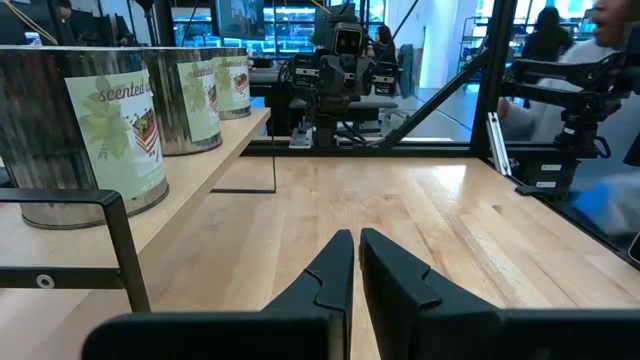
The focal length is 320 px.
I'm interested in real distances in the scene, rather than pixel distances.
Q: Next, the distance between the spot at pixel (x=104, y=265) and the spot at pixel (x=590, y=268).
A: 478 millimetres.
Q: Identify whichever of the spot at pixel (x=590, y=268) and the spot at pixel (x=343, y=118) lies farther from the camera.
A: The spot at pixel (x=343, y=118).
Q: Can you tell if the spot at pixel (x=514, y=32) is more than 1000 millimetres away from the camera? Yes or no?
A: No.
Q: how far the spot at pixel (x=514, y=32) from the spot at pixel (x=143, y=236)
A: 784 millimetres.
